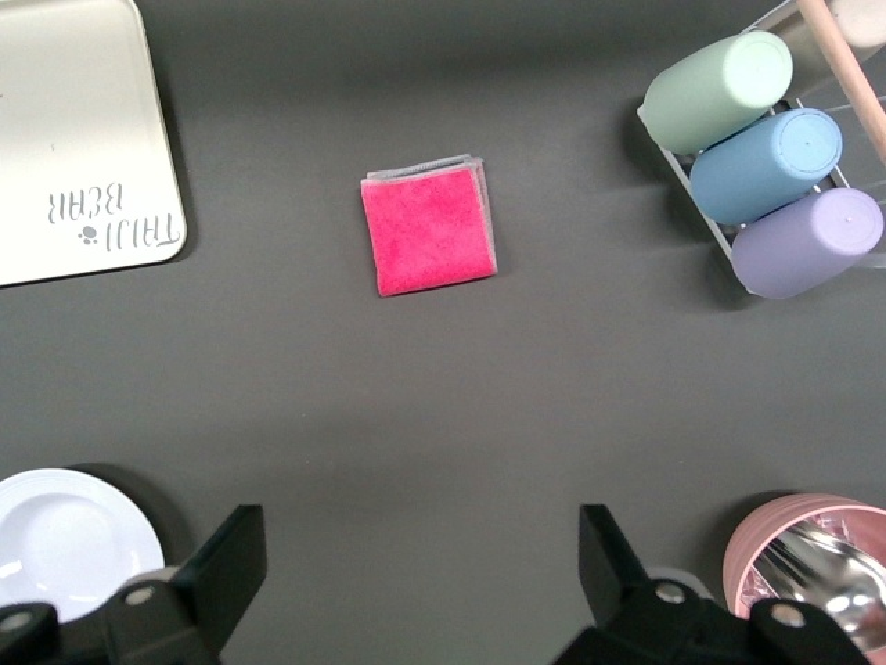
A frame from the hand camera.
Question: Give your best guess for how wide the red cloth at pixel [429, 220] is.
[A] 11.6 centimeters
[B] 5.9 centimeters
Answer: [A]

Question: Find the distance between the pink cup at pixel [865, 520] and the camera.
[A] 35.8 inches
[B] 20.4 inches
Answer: [B]

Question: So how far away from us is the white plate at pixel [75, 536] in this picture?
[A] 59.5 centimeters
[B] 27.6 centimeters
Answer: [A]

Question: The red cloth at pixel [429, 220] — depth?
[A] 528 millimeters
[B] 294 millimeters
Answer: [A]

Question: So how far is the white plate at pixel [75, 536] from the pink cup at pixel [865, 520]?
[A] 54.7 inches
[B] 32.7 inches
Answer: [B]

